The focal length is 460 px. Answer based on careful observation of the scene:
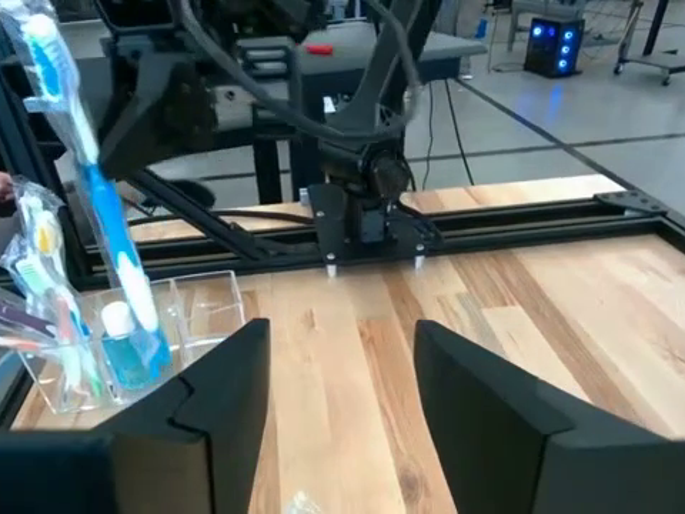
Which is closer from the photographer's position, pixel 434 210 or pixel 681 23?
pixel 434 210

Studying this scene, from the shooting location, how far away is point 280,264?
56.3cm

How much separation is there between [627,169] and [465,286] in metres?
2.81

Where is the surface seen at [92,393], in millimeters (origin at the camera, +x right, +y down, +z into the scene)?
(-227, 124, 398)

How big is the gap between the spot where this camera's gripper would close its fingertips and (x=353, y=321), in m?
0.38

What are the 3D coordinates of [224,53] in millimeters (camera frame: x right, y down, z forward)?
(-68, -117, 260)

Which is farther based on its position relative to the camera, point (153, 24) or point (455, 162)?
point (455, 162)

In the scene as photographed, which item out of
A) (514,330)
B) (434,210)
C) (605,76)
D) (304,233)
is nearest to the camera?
(514,330)

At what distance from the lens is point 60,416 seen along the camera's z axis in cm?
38.5

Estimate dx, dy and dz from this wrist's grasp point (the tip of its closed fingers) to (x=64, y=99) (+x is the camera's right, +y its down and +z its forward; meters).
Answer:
(-0.124, -0.090, 0.086)

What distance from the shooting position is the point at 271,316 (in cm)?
49.7

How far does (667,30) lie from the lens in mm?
4829

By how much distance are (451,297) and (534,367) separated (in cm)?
11.5

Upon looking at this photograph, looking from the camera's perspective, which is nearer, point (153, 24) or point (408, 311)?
point (153, 24)

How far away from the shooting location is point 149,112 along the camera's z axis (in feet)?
0.79

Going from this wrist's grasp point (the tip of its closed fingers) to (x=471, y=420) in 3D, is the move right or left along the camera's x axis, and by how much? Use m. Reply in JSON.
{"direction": "right", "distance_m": 0.022}

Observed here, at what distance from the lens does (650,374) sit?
42.8 cm

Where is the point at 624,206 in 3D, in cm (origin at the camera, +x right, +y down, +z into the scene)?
(36.4, -6.6, 63.8)

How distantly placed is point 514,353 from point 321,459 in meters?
0.21

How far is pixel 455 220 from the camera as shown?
0.63m

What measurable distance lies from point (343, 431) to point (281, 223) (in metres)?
0.35

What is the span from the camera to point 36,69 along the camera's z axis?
0.614 ft

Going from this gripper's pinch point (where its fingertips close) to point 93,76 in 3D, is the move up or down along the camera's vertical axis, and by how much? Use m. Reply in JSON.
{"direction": "up", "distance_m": 0.122}

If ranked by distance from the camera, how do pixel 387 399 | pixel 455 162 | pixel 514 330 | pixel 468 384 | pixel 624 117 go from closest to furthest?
pixel 468 384, pixel 387 399, pixel 514 330, pixel 455 162, pixel 624 117

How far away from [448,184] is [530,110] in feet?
5.01

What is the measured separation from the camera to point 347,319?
492 mm

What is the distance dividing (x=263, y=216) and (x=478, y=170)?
2494mm
